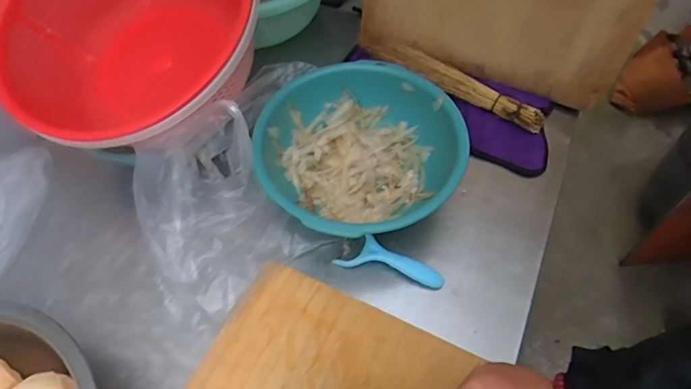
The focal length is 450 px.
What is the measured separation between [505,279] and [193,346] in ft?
1.35

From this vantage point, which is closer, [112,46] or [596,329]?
[112,46]

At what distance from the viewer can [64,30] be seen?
681 millimetres

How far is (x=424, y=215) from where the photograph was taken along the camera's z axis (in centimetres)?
53.4

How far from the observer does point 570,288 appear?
139.0cm

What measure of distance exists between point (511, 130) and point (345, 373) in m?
0.45

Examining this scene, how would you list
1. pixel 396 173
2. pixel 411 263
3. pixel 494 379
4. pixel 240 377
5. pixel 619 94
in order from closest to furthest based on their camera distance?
pixel 494 379
pixel 240 377
pixel 411 263
pixel 396 173
pixel 619 94

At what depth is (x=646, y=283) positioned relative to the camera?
1382 mm

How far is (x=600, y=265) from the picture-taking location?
1.41 metres

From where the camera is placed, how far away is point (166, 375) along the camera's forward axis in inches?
21.89

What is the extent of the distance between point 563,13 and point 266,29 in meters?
0.47

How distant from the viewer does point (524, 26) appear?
72.1 centimetres

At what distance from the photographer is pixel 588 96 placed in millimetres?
729

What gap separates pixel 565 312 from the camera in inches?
53.48

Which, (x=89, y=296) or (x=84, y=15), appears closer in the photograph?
(x=89, y=296)

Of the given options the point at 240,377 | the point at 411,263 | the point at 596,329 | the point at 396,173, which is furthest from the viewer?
the point at 596,329

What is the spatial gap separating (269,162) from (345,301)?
0.21 meters

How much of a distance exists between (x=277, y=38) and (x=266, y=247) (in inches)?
16.05

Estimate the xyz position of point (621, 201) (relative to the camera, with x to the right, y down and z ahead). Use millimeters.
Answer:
(922, 24, 1519)

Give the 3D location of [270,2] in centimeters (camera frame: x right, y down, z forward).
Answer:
(-12.7, -32.6, 77.1)

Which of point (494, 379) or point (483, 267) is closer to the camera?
point (494, 379)

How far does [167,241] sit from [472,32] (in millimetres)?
585

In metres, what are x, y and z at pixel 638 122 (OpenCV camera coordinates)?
(1.098, -0.269, 1.701)
